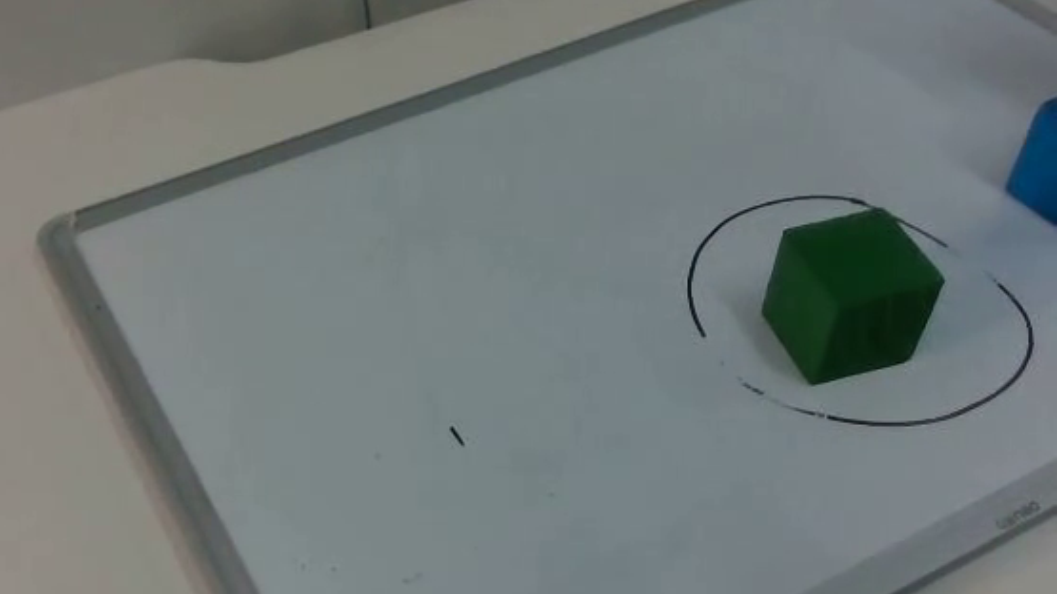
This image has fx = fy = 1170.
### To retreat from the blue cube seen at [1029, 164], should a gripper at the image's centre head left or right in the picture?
left

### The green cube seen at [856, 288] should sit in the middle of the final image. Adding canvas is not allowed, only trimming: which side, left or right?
left

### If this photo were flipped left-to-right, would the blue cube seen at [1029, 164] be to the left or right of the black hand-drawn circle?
left

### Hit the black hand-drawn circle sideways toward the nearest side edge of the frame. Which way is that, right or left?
right

